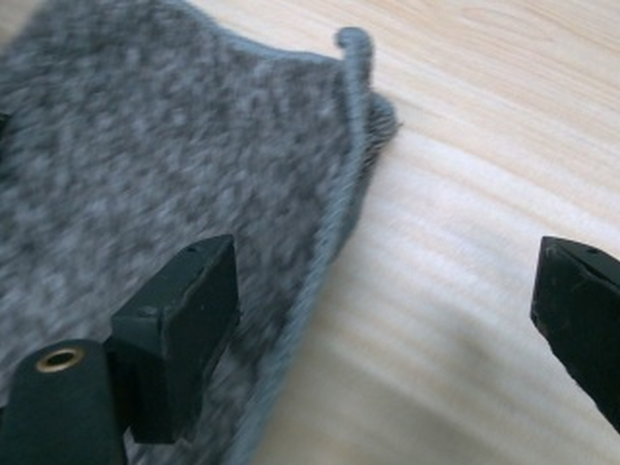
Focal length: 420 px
What's the distance from my viewpoint to the towel seen at x=132, y=165?
12.1 cm.
Which one is farther, camera-wise: pixel x=119, y=43 or pixel x=367, y=438?
Pixel x=119, y=43.
distance camera pixel x=33, y=26
13.7 cm.
How far back from the lens is pixel x=576, y=433?
10.5 cm.
